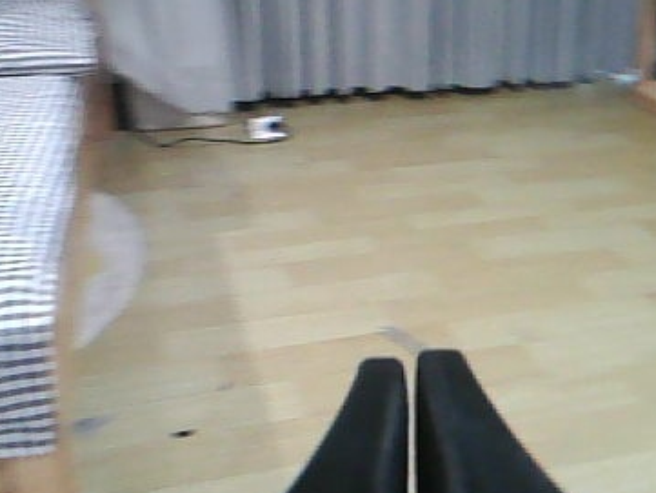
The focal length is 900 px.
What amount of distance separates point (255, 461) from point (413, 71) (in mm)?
1816

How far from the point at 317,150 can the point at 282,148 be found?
11.7cm

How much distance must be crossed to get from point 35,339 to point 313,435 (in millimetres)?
639

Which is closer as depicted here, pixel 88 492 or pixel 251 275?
pixel 88 492

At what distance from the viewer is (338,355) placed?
186.0 centimetres

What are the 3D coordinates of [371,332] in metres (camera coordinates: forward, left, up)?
(1.666, -0.081, -0.157)

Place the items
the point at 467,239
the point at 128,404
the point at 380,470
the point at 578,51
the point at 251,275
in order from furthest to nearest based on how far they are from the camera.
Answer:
the point at 578,51, the point at 251,275, the point at 467,239, the point at 128,404, the point at 380,470

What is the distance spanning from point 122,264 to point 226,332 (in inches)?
16.54

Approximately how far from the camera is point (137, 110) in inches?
122.71

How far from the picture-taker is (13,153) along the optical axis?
5.126ft

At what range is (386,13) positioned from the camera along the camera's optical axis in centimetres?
297.7

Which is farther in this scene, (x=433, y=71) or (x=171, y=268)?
(x=433, y=71)

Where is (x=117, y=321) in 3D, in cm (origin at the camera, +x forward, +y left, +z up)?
(200.6, 45.1, -15.8)

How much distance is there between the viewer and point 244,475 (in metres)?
1.539

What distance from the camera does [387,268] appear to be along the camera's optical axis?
6.256 feet

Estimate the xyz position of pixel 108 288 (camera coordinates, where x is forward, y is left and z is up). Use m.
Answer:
(2.133, 0.501, -0.094)

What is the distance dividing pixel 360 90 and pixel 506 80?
0.523m

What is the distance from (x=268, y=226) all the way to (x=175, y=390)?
0.750 metres

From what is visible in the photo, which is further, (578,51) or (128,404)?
(578,51)

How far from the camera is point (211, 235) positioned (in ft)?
7.848

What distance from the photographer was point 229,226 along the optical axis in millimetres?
2438

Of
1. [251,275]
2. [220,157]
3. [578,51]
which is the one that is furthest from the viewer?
[578,51]

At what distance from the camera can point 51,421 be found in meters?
1.178
